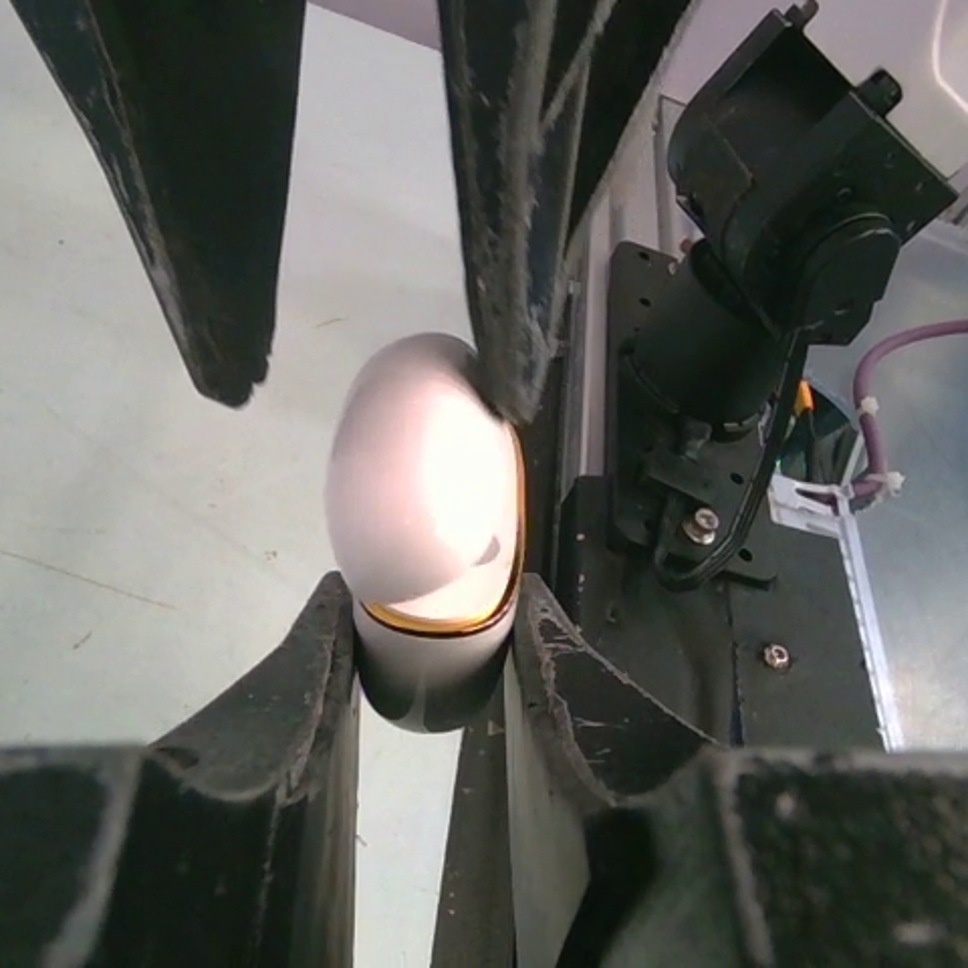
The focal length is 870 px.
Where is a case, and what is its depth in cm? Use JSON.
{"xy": [426, 505], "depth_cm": 10.6}
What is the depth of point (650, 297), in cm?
41.6
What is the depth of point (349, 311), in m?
0.369
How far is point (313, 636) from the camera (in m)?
0.112
